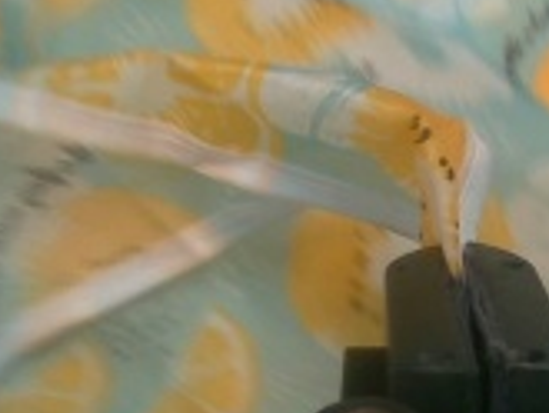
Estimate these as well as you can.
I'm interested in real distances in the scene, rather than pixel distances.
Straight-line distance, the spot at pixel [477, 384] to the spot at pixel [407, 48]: 15.0 cm.
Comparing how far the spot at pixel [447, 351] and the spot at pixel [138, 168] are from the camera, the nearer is the spot at pixel [447, 351].
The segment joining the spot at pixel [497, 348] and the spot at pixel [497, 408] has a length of 0.7 cm.
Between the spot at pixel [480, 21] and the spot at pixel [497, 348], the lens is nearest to the spot at pixel [497, 348].
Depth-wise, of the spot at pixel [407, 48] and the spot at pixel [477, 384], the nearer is the spot at pixel [477, 384].
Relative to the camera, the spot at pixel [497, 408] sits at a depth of 7.6 cm.
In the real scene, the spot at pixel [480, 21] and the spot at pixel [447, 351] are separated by 15.5 cm, point to point.
